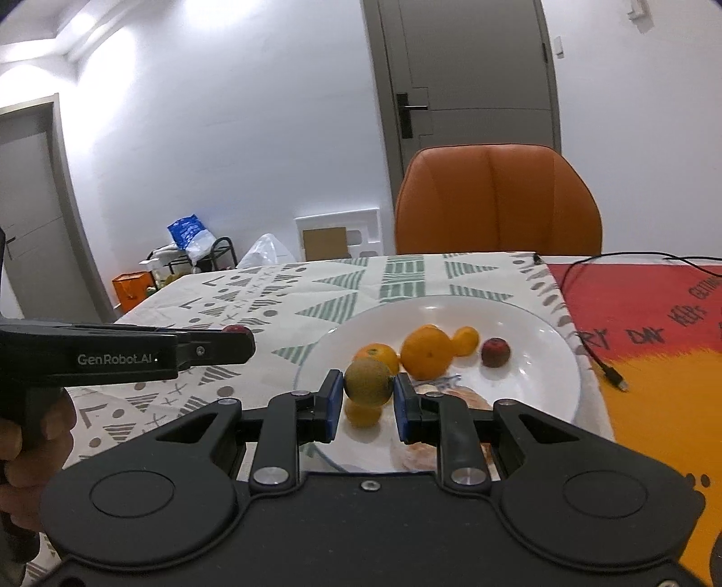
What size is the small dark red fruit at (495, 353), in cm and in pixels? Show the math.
Actual span ≈ 2.5 cm
Edge pixels: (495, 337), (495, 368)
Span in the image = 368 − 337 = 31 px
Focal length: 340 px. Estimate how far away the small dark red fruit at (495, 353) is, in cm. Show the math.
Distance from the camera = focal length × actual span / span in the image = 340 × 2.5 / 31 = 27.4 cm
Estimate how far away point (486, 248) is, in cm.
73.5
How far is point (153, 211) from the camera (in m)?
1.953
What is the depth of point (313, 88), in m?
1.460
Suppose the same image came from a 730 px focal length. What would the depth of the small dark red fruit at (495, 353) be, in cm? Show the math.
Distance from the camera = focal length × actual span / span in the image = 730 × 2.5 / 31 = 58.9 cm
